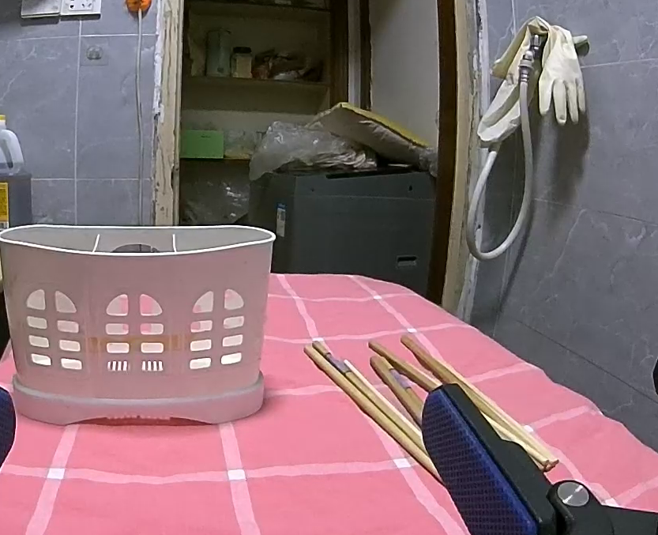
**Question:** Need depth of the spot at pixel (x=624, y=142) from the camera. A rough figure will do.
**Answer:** It's roughly 0.80 m from the lens.

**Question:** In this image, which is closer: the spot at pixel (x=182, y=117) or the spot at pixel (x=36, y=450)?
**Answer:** Closer: the spot at pixel (x=36, y=450)

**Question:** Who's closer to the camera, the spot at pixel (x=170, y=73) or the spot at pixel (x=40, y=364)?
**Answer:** That would be the spot at pixel (x=40, y=364).

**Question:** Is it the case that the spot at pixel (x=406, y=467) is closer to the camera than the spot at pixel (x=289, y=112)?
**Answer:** yep

